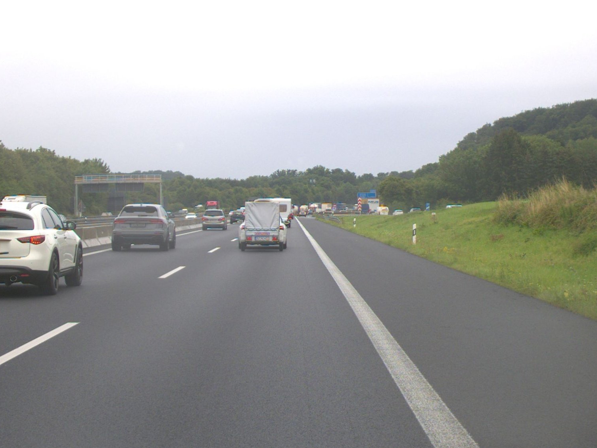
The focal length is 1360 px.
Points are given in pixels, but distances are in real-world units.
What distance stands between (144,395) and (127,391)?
445 millimetres

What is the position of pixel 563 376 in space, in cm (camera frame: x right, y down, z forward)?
(246, 141, 1263)

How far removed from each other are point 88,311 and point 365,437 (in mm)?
11470

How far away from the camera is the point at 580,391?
11.4 m

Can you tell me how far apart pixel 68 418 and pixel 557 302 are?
14573mm

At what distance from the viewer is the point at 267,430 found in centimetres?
944

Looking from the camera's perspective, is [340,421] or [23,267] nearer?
[340,421]

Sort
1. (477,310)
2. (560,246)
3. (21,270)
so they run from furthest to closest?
(560,246)
(21,270)
(477,310)

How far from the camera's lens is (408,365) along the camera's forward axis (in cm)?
1349

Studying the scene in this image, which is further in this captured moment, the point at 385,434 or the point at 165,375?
the point at 165,375

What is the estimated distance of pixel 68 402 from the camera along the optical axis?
10.9 meters

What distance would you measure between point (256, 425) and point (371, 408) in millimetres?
1113

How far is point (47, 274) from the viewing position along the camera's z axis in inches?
879

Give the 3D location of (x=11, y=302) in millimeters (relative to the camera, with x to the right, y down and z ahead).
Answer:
(-4647, 1255, 21965)

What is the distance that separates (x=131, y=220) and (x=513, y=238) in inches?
558

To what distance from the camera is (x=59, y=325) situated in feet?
57.5

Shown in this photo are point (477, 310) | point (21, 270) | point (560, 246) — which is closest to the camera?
point (477, 310)

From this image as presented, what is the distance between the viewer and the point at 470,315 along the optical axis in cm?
2006

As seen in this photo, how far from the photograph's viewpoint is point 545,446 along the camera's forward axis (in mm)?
8952

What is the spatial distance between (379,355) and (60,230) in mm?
10690

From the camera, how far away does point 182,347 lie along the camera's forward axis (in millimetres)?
14871

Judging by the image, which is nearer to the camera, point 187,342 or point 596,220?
point 187,342

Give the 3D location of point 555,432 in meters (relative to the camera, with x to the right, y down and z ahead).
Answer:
(1.77, 1.42, 9.36)
